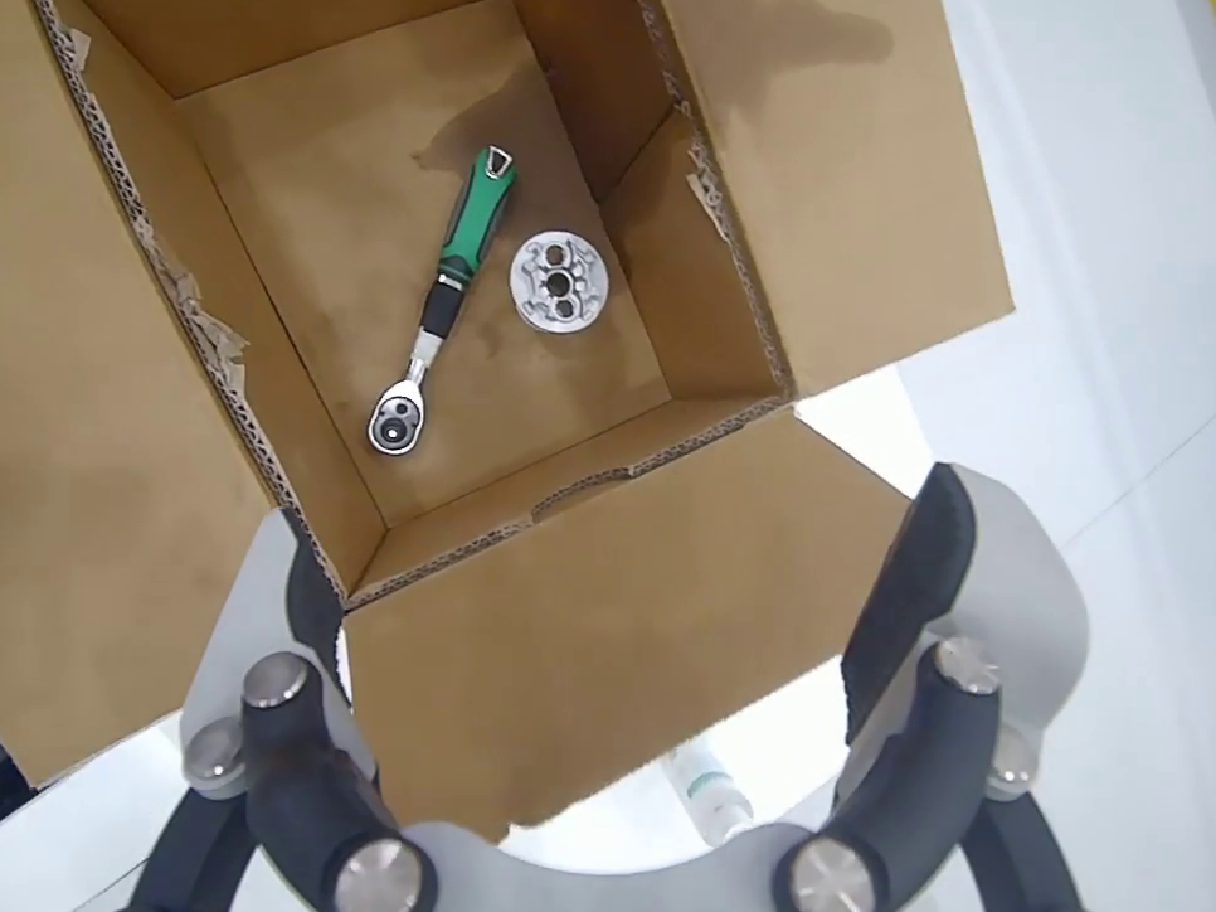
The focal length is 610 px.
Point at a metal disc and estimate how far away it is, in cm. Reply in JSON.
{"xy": [559, 284], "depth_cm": 36.8}
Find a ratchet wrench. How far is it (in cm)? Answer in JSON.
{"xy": [452, 296], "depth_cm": 38.0}
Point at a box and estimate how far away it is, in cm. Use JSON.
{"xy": [263, 8], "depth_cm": 30.4}
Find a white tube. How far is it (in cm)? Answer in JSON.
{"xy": [710, 789], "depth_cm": 40.8}
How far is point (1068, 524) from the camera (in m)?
1.432
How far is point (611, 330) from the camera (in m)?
0.424
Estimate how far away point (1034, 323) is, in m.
1.340
